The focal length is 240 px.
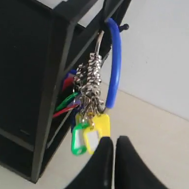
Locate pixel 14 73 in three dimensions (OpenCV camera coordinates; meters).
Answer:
(-0.112, -0.030, 0.357)

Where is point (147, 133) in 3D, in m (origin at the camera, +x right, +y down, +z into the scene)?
(0.121, 0.090, 0.553)

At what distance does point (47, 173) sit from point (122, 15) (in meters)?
0.315

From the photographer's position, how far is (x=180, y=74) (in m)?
0.497

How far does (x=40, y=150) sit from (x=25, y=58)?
0.469 feet

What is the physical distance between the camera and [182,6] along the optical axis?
1.271ft

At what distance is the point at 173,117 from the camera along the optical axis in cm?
59.3

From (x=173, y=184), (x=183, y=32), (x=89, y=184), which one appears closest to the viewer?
(x=89, y=184)

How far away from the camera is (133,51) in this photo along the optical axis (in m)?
0.496

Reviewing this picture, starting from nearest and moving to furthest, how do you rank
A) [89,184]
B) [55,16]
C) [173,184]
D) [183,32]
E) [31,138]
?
1. [89,184]
2. [55,16]
3. [31,138]
4. [183,32]
5. [173,184]

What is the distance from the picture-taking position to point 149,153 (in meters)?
0.527

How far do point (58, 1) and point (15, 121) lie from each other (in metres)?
0.261

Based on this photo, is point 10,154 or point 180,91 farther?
point 180,91

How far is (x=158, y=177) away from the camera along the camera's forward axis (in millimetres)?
503

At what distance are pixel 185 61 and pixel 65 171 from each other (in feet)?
1.030

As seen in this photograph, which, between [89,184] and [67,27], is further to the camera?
[67,27]

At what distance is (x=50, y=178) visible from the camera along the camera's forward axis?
461 mm

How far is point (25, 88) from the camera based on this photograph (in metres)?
0.348

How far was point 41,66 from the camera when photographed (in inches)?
14.72

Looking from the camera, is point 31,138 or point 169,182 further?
point 169,182

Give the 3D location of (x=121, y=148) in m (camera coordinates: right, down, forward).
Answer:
(0.011, 0.022, 0.100)

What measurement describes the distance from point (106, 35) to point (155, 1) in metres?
0.099

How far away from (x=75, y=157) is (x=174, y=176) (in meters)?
0.213
